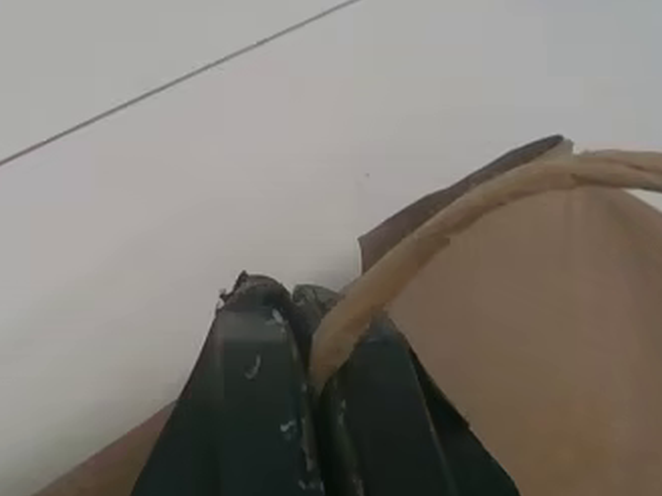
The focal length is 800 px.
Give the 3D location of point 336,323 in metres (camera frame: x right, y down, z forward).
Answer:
(0.000, 0.007, 0.076)

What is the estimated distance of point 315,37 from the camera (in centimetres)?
35.4

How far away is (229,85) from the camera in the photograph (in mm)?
322

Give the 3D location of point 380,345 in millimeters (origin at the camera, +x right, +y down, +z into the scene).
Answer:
(4, 9, 75)

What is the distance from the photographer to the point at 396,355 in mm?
74

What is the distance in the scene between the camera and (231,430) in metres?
0.065

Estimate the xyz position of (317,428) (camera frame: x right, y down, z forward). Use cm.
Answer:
(-0.1, 1.6, 6.9)

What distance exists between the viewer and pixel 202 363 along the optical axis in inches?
2.93

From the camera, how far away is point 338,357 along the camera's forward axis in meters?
0.073

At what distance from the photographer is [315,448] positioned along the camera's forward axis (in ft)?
0.216

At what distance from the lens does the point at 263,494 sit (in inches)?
2.36

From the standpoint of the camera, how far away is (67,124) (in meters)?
0.289
